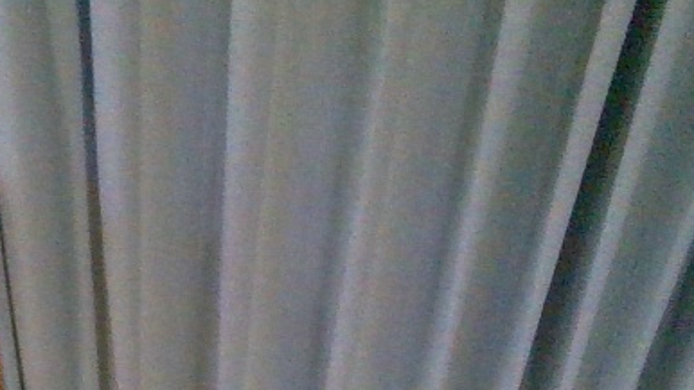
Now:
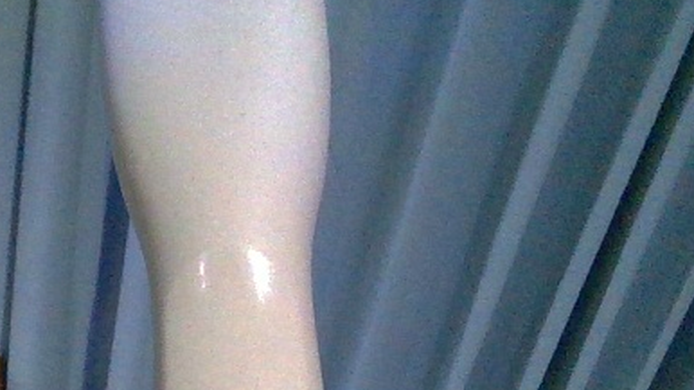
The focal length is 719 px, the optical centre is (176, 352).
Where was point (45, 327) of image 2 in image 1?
[29, 118]
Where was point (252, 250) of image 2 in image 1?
out of view
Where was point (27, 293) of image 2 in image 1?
[2, 79]
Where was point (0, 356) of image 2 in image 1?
out of view
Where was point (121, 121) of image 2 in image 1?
out of view
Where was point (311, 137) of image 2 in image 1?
out of view
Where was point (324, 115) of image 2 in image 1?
out of view
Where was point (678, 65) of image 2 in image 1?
out of view
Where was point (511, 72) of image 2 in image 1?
out of view
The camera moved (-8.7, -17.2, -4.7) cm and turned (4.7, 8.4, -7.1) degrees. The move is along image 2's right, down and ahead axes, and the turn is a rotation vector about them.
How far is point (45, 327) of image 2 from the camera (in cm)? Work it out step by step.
In image 1: (29, 118)
Lens distortion: small
Corrected for the turn = (29, 118) rotated by (-4.7, -8.4, 7.1) degrees = (-52, 151)
Parallax in y = 151 - 327 = -176 px
Pixels from centre = 151 - 352 = -201 px
Depth = (focal length * move down - pixels from centre * move ahead) / parallax = (719 * (-17.2) - (-201) * (-4.7)) / (-176) = (-12366.8 - 944.7) / (-176) = -13311.5 / (-176) = 75.6 cm
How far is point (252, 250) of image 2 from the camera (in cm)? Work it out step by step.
In image 1: out of view, so can't triangulate
Depth by eye ≈ 9.4 cm
